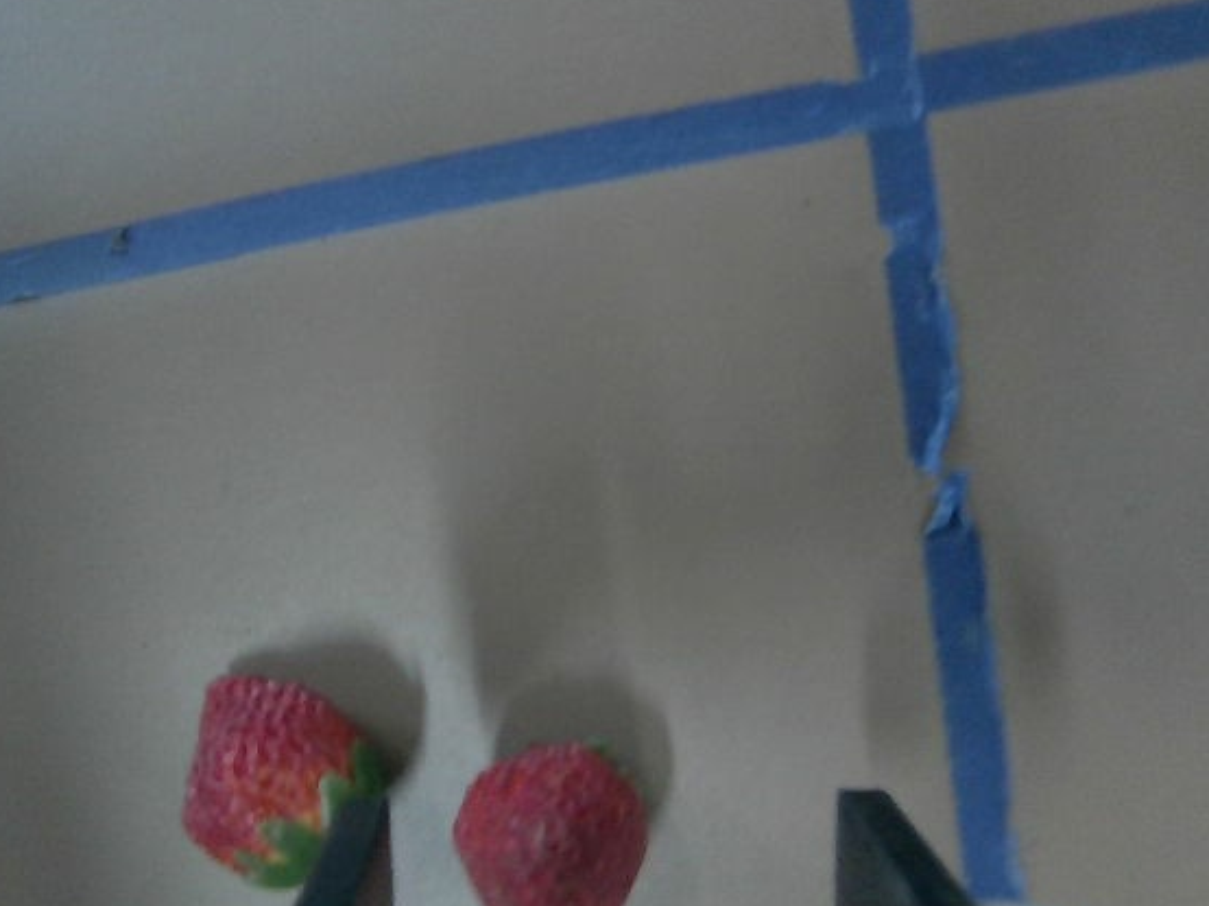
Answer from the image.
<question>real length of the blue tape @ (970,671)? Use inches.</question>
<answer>2.8 in</answer>
